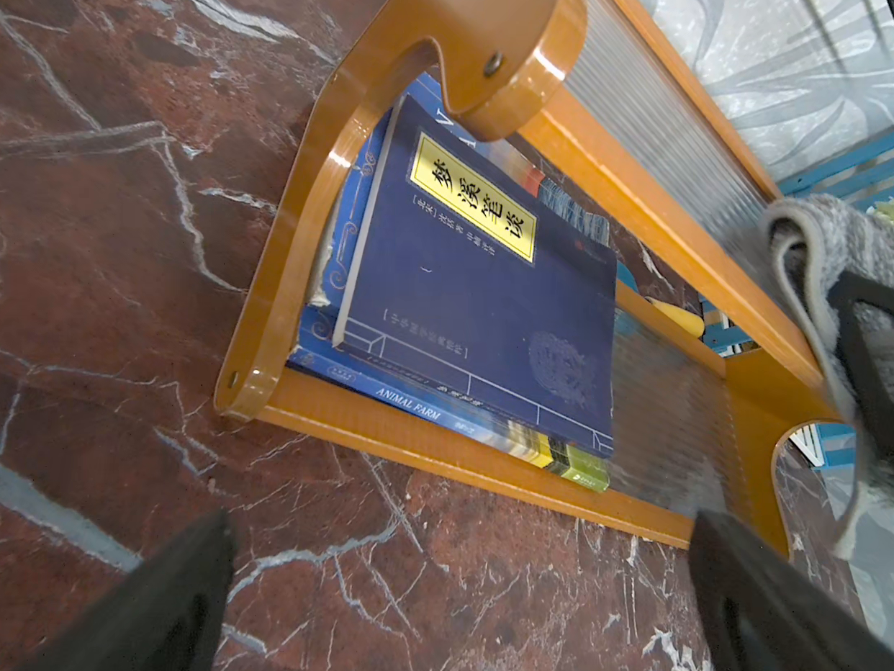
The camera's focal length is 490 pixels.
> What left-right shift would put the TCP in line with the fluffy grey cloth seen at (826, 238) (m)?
Right: 0.177 m.
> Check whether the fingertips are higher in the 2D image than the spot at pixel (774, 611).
Yes.
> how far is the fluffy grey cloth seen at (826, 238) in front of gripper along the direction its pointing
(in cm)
15.2 cm.
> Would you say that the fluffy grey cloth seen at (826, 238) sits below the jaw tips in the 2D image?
No.
